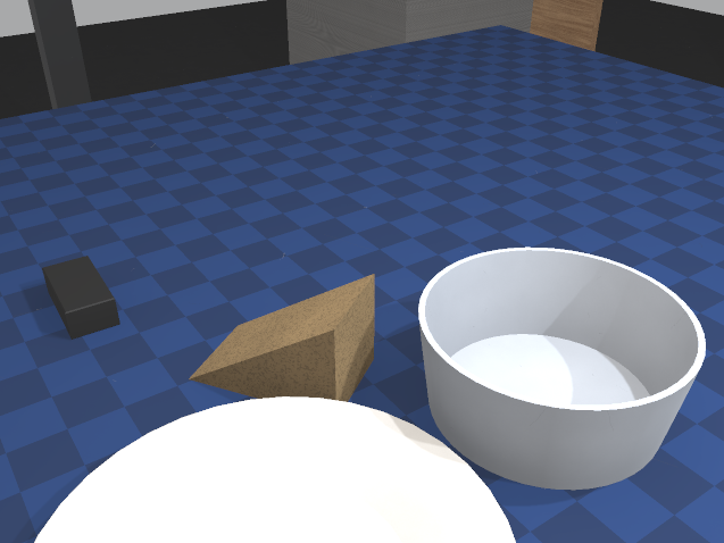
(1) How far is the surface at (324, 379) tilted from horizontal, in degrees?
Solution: 90
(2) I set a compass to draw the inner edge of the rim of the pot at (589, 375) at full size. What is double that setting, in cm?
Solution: 14.6
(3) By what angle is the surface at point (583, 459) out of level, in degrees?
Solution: 82
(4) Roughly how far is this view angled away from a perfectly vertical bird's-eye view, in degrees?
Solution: 58
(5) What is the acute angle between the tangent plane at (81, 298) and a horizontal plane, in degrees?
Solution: 0
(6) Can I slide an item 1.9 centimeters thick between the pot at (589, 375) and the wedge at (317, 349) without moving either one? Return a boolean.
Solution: True
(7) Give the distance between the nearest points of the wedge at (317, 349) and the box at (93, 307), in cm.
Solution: 7.6
